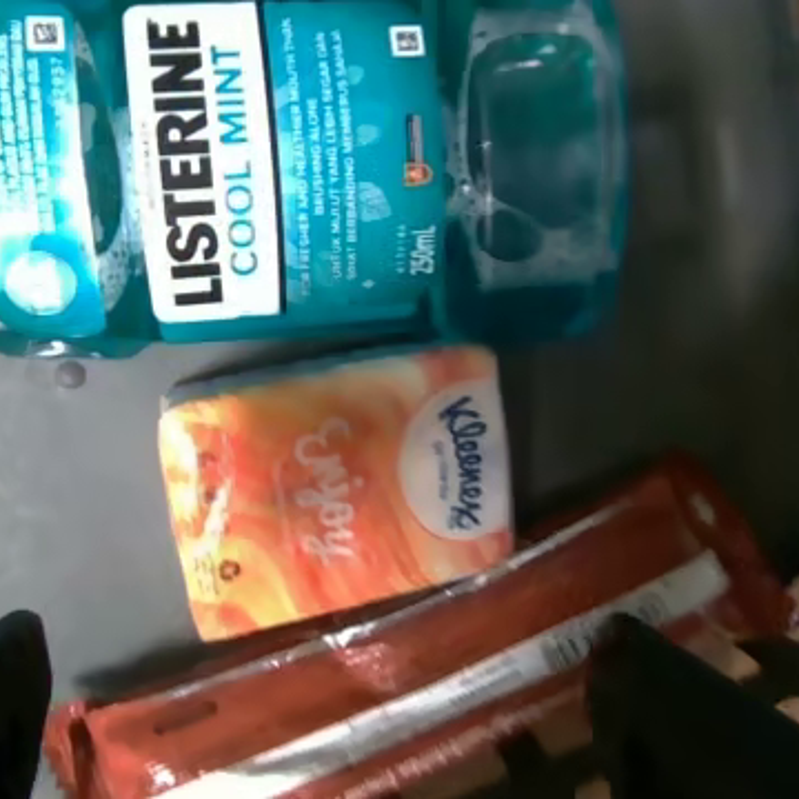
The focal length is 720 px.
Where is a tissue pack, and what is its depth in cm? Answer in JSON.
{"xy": [342, 489], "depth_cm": 15.2}
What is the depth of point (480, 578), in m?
0.168
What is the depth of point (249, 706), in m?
0.158
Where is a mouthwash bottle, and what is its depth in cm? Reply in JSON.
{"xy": [263, 165], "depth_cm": 12.6}
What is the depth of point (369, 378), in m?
0.151
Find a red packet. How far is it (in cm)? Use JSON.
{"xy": [442, 644], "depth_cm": 16.2}
